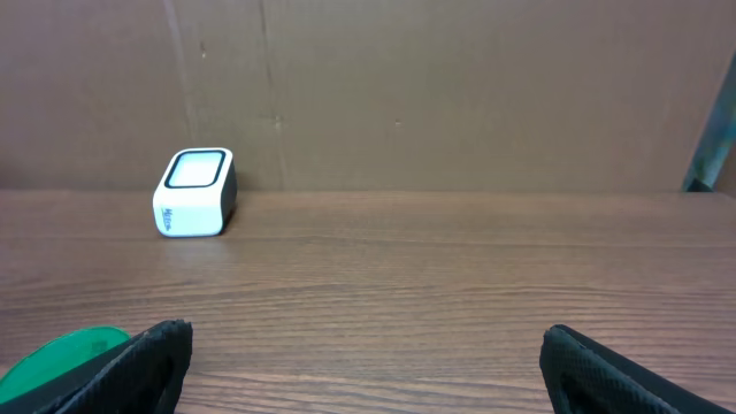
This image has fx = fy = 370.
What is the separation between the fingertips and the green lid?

Right now, the green lid is 22.4cm from the gripper tips.

